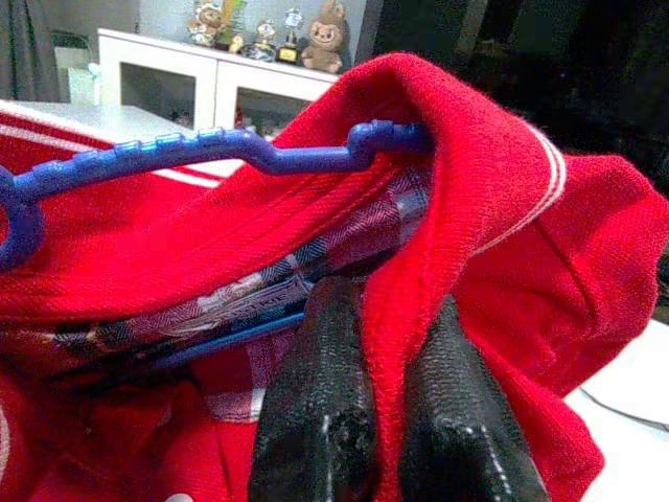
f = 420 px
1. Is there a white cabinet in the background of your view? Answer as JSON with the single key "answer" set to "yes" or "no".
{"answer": "yes"}
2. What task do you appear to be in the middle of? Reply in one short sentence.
I appear to be handling a garment on a hanger, either putting it on or taking it off.
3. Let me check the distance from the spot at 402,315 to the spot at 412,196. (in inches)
1.5
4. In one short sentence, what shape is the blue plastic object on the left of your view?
It is a long, thin bar with notches along its top and a rounded loop at its left end.
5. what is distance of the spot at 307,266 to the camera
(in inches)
4.0
